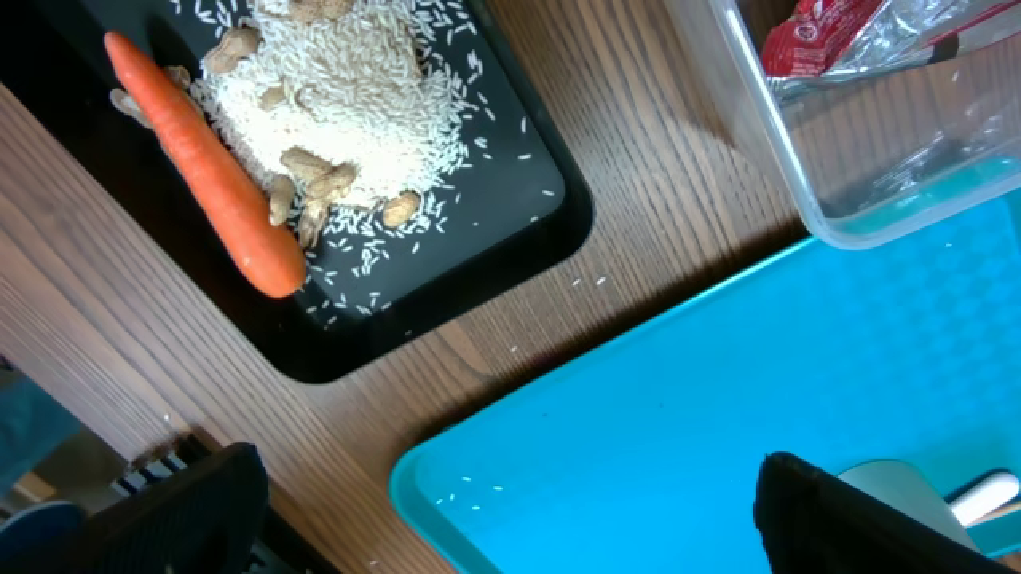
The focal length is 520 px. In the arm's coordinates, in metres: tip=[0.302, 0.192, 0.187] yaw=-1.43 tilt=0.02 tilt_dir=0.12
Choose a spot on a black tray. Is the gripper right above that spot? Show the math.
Black tray: pixel (516, 228)
Going straight down, the gripper lands at: (511, 194)
Gap right in the picture ≈ 0.003 m
Gap up in the picture ≈ -0.019 m
Picture right, in the arm's axes = (cos(yaw), sin(yaw)) = (cos(-1.43), sin(-1.43)) = (0.140, -0.990)
Picture up, in the arm's axes = (-sin(yaw), cos(yaw)) = (0.990, 0.140)
Move = gap right × picture right + gap up × picture up = 0.003 × (0.140, -0.990) + (-0.019) × (0.990, 0.140) = (-0.018, -0.006) m
Target = tip + move = (0.302, 0.192) + (-0.018, -0.006) = (0.284, 0.186) m
Distance to move = √((-0.018)² + (-0.006)²) = 0.019 m
Lined up (within 0.02 m)? 0.019 < 0.02, so yes
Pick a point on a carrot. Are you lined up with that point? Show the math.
Carrot: pixel (264, 249)
Going straight down, the gripper lands at: (511, 194)
Gap right in the picture ≈ -0.122 m
Gap up in the picture ≈ -0.022 m
Picture right, in the arm's axes = (cos(yaw), sin(yaw)) = (cos(-1.43), sin(-1.43)) = (0.140, -0.990)
Picture up, in the arm's axes = (-sin(yaw), cos(yaw)) = (0.990, 0.140)
Move = gap right × picture right + gap up × picture up = -0.122 × (0.140, -0.990) + (-0.022) × (0.990, 0.140) = (-0.039, 0.118) m
Target = tip + move = (0.302, 0.192) + (-0.039, 0.118) = (0.263, 0.310) m
Distance to move = √((-0.039)² + 0.118²) = 0.124 m
Lined up (within 0.02 m)? 0.124 ≥ 0.02, so no
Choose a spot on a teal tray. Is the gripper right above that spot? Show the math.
Teal tray: pixel (838, 359)
Going straight down, the gripper lands at: (511, 194)
Gap right in the picture ≈ 0.199 m
Gap up in the picture ≈ -0.100 m
Picture right, in the arm's axes = (cos(yaw), sin(yaw)) = (cos(-1.43), sin(-1.43)) = (0.140, -0.990)
Picture up, in the arm's axes = (-sin(yaw), cos(yaw)) = (0.990, 0.140)
Move = gap right × picture right + gap up × picture up = 0.199 × (0.140, -0.990) + (-0.100) × (0.990, 0.140) = (-0.071, -0.211) m
Target = tip + move = (0.302, 0.192) + (-0.071, -0.211) = (0.231, -0.019) m
Distance to move = √((-0.071)² + (-0.211)²) = 0.223 m
Lined up (within 0.02 m)? 0.223 ≥ 0.02, so no
